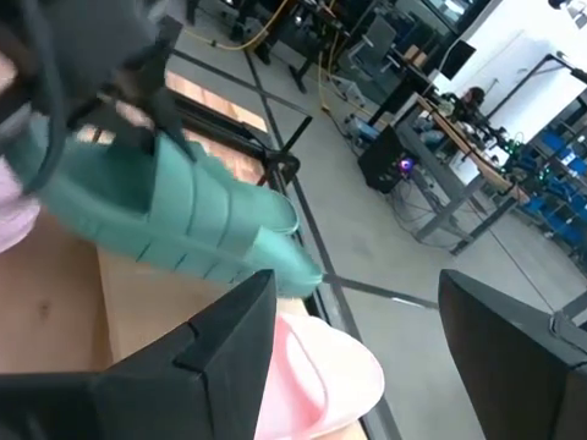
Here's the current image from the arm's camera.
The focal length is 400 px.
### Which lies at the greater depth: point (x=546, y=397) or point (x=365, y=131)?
Point (x=365, y=131)

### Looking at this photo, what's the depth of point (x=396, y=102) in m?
4.30m

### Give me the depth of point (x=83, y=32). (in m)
0.17m

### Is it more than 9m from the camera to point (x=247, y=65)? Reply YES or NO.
NO

